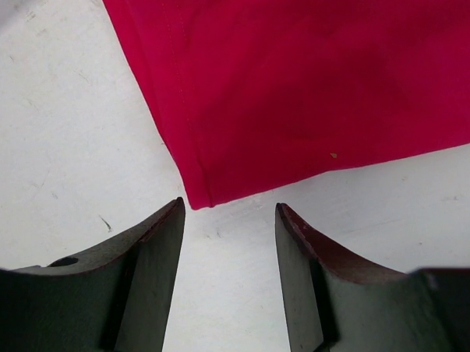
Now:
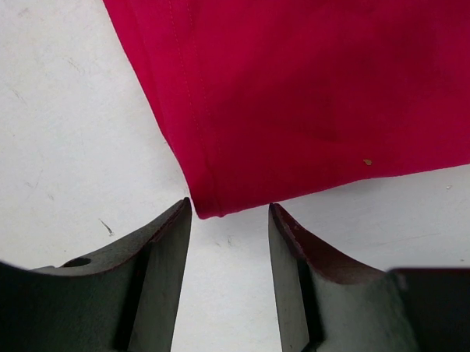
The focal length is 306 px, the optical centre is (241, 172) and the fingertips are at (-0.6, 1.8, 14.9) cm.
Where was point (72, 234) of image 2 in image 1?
[73, 231]
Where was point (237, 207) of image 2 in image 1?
[225, 198]
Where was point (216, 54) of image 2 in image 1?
[206, 67]
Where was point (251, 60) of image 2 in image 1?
[235, 72]
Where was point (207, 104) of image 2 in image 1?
[199, 109]
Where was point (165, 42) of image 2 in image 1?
[164, 57]
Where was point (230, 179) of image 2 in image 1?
[218, 173]
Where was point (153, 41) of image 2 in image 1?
[154, 57]
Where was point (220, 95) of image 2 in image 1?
[210, 101]
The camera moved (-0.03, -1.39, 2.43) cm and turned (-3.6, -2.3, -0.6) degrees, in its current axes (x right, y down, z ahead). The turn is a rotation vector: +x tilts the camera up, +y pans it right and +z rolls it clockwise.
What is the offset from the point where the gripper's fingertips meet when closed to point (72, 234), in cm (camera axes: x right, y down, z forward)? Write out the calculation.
Match in image 1: (73, 231)
Lens distortion: small
Without the rotation = (73, 231) rotated by (3.6, 2.3, 0.6) degrees = (90, 209)
Shift in y = 209 − 234 = -25 px
Pixels from centre = 209 − 172 = 37 px
Depth = (focal length × move down − pixels from centre × move ahead) / shift = (306 × (-1.39) − 37 × 2.43) / (-25) = (-425.34 − 89.91) / (-25) = -515.25 / (-25) = 20.6 cm
Right of the camera = (x − centre x) × depth / focal length = (72 − 241) × 20.6 / 306 = -11.4 cm
Down from the camera = (y − centre y) × depth / focal length = (234 − 172) × 20.6 / 306 = 4.2 cm
From the fingertips = (right, down, depth) − fingertips = (-11.4, 4.2, 20.6) − (-0.6, 1.8, 14.9) = (-10.8, 2.4, 5.7) cm
If I closed now, would that point be between the fingertips? no
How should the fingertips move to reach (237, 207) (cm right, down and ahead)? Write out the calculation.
Match in image 1: (225, 198)
Lens distortion: small
Without the rotation = (225, 198) rotated by (3.6, 2.3, 0.6) degrees = (237, 179)
Shift in y = 179 − 207 = -28 px
Pixels from centre = 179 − 172 = 7 px
Depth = (focal length × move down − pixels from centre × move ahead) / shift = (306 × (-1.39) − 7 × 2.43) / (-28) = (-425.34 − 17.01) / (-28) = -442.35 / (-28) = 15.8 cm
Right of the camera = (x − centre x) × depth / focal length = (237 − 241) × 15.8 / 306 = -0.2 cm
Down from the camera = (y − centre y) × depth / focal length = (207 − 172) × 15.8 / 306 = 1.8 cm
From the fingertips = (right, down, depth) − fingertips = (-0.2, 1.8, 15.8) − (-0.6, 1.8, 14.9) = (0.4, 0.0, 0.9) cm
If I closed now, would that point be between the fingertips? maybe
